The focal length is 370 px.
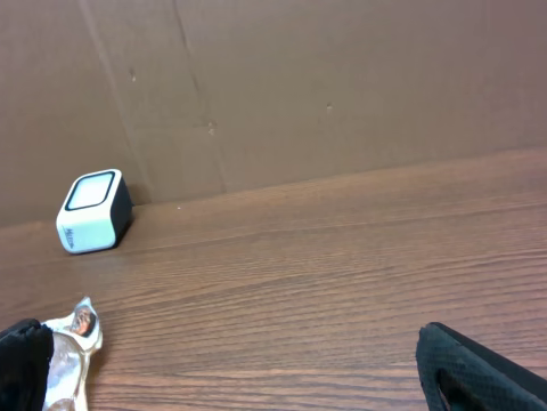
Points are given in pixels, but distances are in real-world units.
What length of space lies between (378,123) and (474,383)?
54.1 centimetres

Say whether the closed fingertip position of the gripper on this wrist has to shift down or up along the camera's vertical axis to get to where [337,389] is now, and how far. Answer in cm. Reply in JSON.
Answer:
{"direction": "down", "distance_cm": 10.2}

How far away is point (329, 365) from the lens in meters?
0.298

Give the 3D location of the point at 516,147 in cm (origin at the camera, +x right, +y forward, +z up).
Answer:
(36.4, 58.4, 8.7)

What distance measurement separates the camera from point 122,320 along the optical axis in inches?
15.38

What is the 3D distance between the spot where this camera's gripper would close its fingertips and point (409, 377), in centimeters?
23.1

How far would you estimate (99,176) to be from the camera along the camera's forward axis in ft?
1.930

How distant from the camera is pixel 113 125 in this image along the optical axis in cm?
61.8

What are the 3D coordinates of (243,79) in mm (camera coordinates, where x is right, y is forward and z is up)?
(-47, 565, 194)

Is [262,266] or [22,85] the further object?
[22,85]

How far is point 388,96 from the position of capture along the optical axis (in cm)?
56.2

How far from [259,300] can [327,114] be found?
326 millimetres

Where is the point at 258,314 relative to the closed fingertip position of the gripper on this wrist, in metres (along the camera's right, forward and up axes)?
(-0.007, 0.269, -0.073)

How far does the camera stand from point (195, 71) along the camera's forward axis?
1.856ft

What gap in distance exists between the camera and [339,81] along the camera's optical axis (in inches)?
21.95

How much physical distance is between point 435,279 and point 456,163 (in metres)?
0.279

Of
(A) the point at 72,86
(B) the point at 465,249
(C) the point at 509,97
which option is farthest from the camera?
(A) the point at 72,86

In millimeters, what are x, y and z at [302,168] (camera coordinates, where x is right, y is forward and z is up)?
(47, 624, 62)

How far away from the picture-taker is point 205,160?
2.073ft

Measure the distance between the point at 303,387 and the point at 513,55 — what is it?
517 millimetres

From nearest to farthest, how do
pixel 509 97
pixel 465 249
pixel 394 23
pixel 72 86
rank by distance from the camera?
1. pixel 465 249
2. pixel 394 23
3. pixel 509 97
4. pixel 72 86

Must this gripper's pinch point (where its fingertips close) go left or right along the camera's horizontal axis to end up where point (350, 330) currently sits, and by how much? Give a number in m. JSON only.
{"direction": "right", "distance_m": 0.074}

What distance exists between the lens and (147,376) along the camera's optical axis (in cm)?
31.8

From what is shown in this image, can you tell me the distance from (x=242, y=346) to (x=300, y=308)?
0.067 m

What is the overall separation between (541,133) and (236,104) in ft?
1.489

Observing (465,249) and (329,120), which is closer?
(465,249)

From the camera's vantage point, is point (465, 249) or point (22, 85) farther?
point (22, 85)
